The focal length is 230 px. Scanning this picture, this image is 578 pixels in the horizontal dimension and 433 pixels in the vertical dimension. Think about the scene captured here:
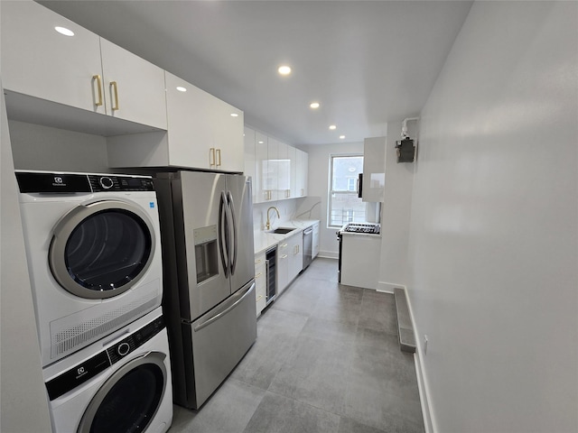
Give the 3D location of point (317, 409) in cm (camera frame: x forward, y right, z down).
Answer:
(168, 21, 141)

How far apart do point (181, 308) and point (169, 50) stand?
1736mm

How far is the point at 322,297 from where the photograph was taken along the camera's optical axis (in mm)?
3348

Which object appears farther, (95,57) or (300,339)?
(300,339)

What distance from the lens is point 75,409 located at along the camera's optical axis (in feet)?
3.23

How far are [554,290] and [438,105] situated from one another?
1.81m

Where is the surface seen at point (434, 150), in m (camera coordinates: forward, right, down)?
(1.90, 1.20, -0.55)

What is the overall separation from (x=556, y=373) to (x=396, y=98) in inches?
98.2

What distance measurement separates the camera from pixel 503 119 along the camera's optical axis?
80 cm

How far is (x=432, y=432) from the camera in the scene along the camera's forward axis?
1422 mm

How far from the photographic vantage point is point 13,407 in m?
0.77

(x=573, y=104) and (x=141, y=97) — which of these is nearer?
(x=573, y=104)

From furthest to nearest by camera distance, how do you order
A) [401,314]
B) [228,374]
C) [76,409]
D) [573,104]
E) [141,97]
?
[401,314]
[228,374]
[141,97]
[76,409]
[573,104]

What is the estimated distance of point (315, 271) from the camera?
4.31 meters

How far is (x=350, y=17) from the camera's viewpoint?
4.03 feet

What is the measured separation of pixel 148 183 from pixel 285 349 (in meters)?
1.96

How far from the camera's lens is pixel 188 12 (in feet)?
3.91

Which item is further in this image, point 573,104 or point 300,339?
point 300,339

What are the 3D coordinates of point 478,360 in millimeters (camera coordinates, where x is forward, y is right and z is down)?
(903, 740, 563)

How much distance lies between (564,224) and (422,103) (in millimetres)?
2504

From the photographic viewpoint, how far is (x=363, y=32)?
1353mm

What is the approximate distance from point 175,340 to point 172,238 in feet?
2.40

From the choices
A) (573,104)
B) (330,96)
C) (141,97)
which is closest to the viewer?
(573,104)
